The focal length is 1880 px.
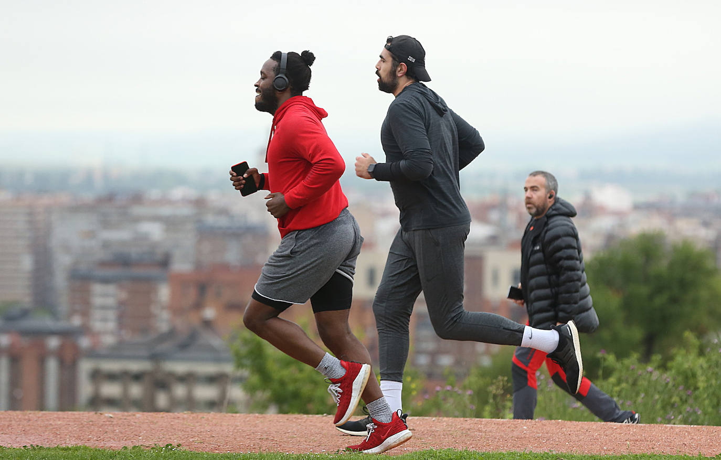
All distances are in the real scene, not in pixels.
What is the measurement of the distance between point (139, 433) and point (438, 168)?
216 cm

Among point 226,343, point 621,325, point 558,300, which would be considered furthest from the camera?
point 621,325

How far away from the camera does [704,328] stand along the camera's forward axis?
2338 inches

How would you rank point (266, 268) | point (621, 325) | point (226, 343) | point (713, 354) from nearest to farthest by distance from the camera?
point (266, 268), point (713, 354), point (226, 343), point (621, 325)

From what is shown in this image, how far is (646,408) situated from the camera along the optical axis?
12820 mm

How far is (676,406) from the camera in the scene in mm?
12727

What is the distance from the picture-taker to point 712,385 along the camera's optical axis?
477 inches

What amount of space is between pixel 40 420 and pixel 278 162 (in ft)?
9.36

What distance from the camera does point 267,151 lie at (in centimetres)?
852

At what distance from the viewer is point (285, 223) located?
8.48 meters

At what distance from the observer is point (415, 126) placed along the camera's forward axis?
8609 mm

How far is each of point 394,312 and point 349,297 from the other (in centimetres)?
53

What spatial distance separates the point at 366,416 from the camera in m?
10.2

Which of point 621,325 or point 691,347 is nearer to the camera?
point 691,347

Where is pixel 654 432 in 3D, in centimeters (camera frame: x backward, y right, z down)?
(-968, 151, 104)

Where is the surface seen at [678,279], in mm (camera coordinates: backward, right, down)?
(-62687, 10610, 1662)

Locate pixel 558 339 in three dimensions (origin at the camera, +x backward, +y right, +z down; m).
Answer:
(-9.09, 0.96, 0.53)

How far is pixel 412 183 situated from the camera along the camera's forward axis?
8820 mm

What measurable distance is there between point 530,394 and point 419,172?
327 cm

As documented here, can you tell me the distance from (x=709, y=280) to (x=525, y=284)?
5357 centimetres

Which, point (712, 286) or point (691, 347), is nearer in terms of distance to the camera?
point (691, 347)

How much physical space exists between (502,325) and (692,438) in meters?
1.22
